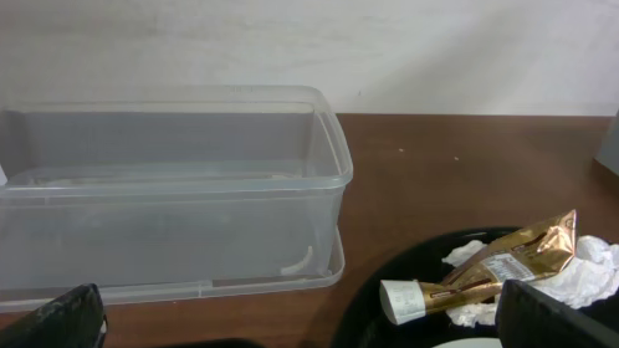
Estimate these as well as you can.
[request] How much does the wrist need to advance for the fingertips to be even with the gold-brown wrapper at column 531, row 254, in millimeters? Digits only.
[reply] 168
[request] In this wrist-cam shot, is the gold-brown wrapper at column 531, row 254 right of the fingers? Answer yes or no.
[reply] Yes.
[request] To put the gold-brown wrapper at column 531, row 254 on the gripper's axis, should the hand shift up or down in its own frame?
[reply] down
